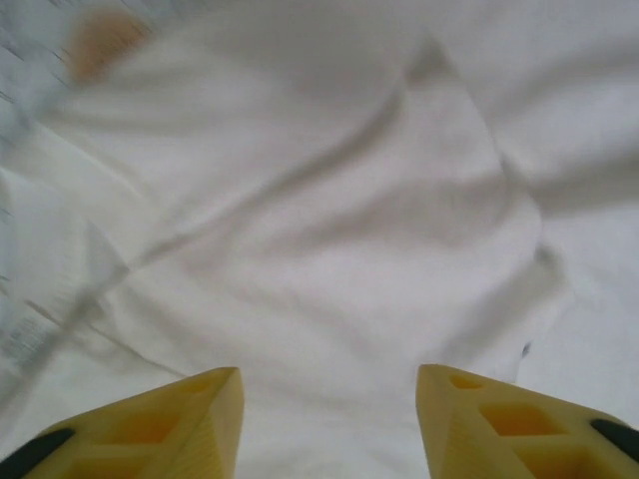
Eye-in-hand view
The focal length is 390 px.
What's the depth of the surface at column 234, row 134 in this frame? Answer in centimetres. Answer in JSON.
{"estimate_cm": 17.5}
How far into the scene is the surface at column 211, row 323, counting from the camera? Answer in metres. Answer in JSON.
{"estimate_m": 0.193}
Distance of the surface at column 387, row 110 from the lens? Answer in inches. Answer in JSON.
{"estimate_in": 7.3}
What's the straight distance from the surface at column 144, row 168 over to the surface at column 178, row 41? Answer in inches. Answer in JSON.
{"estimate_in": 2.2}
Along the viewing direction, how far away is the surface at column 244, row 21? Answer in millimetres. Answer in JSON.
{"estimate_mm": 165}
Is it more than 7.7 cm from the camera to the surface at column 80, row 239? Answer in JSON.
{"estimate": true}
